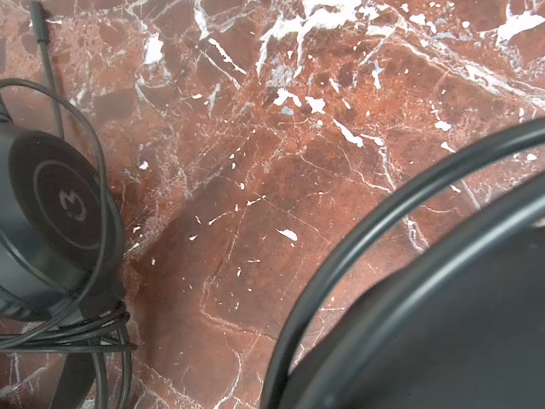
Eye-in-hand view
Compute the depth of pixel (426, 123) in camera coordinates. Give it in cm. 23.4 cm.
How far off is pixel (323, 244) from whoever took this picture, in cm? 23.2 cm.
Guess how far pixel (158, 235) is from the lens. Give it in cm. 24.9 cm.
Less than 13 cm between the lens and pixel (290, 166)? No.
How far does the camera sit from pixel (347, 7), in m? 0.251 m.
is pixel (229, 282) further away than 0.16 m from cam Yes.
